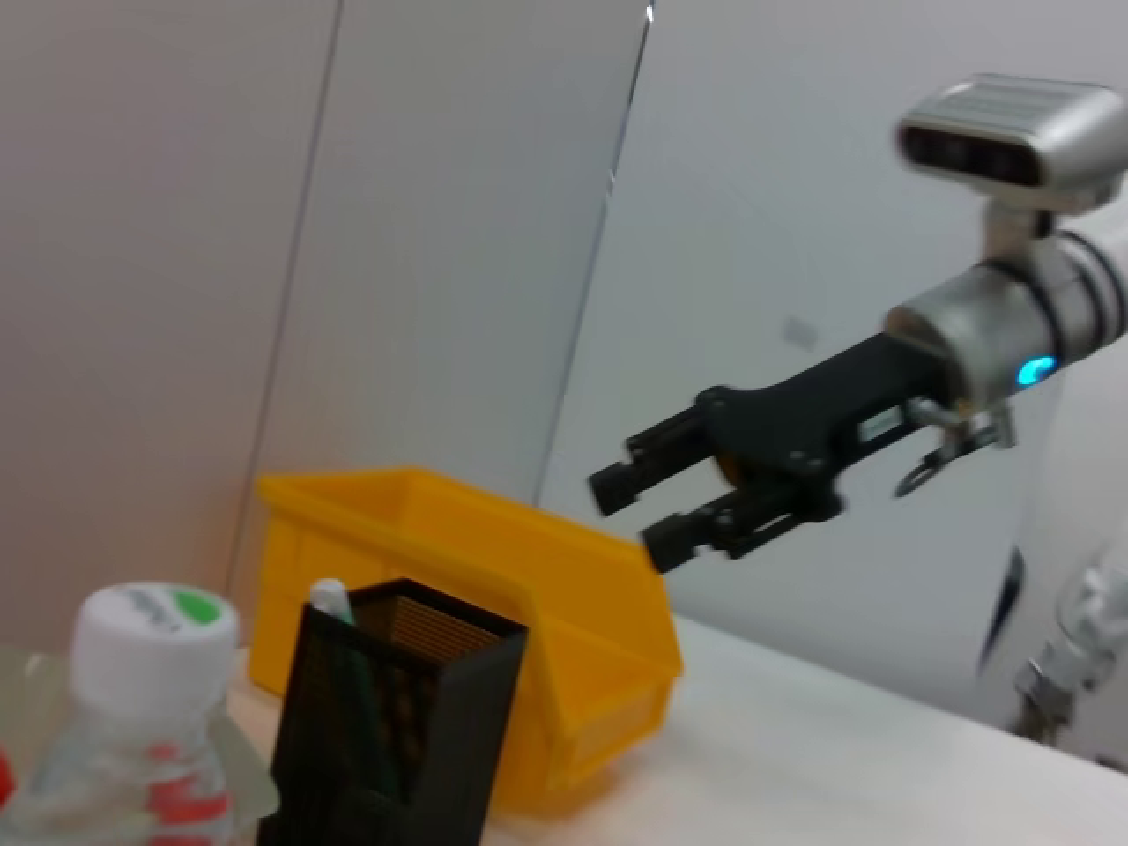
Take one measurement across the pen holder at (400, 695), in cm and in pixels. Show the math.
Physical size ≈ 9.3 cm
Edges: (286, 703), (499, 746)
Apparent size = sqrt((499 - 286)^2 + (746 - 703)^2) = 217 px
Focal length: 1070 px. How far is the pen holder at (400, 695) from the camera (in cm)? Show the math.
Distance from the camera = focal length * physical size / apparent size = 1070 * 9.3 / 217 = 45.9 cm
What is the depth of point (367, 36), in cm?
60.7
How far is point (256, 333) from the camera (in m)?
0.589
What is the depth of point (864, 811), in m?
0.623
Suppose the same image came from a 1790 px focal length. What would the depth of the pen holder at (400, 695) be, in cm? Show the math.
Distance from the camera = focal length * physical size / apparent size = 1790 * 9.3 / 217 = 76.7 cm
